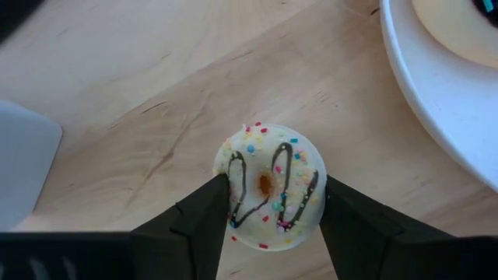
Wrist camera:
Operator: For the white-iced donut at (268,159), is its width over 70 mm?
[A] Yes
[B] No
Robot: [B] No
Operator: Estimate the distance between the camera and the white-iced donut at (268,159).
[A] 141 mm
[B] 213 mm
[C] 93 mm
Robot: [C] 93 mm
